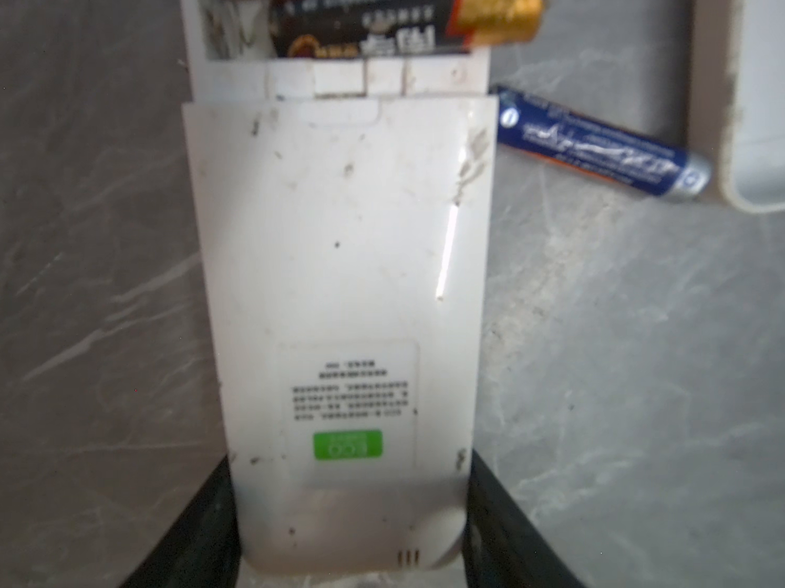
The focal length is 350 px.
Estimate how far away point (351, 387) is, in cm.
7.2
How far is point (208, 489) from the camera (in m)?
0.075
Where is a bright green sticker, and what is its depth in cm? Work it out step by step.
Position in the image: (356, 444)
Opposite edges: (313, 447), (382, 443)
Apparent size = sqrt((382 - 313)**2 + (447 - 443)**2) = 69 px
Physical size ~ 1.5 cm
Distance from the camera = focal length * physical size / apparent size = 350 * 1.5 / 69 = 7.6 cm
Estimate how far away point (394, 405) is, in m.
0.073
